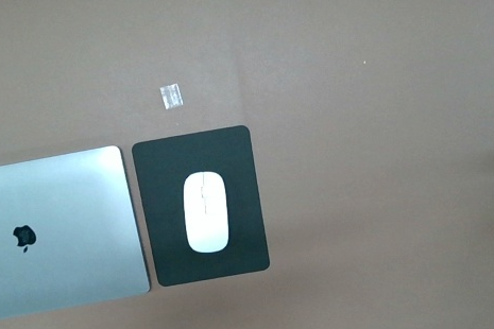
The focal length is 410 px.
estimated width of the mouse = 5.7 cm.
distance camera to the laptop = 56.8 cm.
the mouse tip-to-tip length = 11.3 cm.
